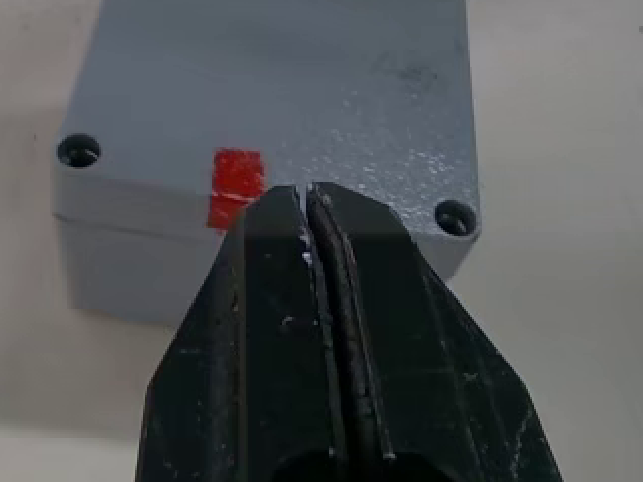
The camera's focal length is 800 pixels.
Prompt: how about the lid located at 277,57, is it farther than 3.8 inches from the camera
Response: Yes.

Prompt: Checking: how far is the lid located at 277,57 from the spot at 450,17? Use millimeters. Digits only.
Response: 43

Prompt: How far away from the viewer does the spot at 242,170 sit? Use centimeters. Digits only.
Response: 13.7

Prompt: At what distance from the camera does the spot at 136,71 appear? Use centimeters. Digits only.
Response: 14.3

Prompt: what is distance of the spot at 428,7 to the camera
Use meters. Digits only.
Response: 0.170

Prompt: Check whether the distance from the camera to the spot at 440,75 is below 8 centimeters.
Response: No.

